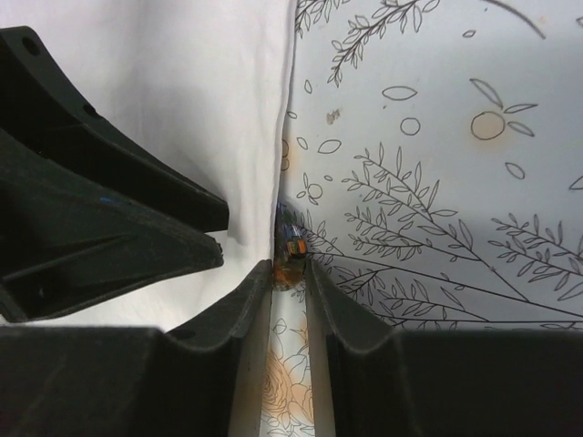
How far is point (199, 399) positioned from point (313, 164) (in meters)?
0.102

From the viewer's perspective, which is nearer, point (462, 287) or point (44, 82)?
point (462, 287)

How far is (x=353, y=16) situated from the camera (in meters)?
0.117

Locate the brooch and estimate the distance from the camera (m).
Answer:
[291, 244], 0.149 m

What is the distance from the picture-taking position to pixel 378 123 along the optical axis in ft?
0.393

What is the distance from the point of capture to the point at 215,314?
88 millimetres

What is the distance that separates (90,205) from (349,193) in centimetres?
9.5

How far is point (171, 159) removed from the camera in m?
0.199

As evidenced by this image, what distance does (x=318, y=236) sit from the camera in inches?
5.77

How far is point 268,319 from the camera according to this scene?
0.493 ft

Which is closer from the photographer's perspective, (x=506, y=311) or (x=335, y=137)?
(x=506, y=311)

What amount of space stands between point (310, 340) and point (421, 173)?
0.262 feet

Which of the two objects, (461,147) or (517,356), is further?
(461,147)

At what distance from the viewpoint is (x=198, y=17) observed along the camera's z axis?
6.34 inches

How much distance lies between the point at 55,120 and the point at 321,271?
0.125 m

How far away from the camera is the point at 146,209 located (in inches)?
5.49

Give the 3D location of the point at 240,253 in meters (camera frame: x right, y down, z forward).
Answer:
(-0.026, 0.015, 0.177)

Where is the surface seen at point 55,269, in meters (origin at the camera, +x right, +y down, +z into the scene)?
(-0.095, 0.019, 0.142)
